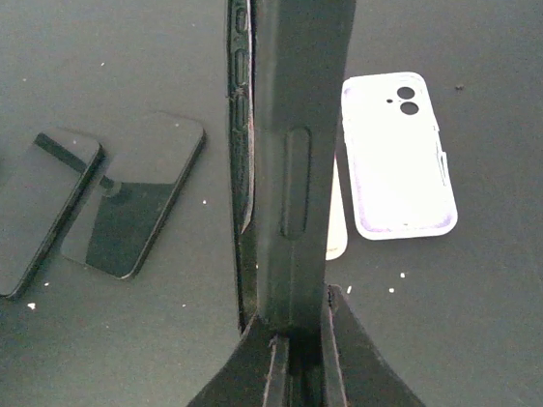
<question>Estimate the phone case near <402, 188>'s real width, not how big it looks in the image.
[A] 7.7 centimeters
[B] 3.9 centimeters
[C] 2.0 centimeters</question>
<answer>[A] 7.7 centimeters</answer>
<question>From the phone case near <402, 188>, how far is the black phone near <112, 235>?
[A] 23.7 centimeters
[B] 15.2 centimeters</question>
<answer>[A] 23.7 centimeters</answer>
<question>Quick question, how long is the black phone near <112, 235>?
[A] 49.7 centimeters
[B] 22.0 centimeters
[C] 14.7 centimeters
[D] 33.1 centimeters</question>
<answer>[C] 14.7 centimeters</answer>
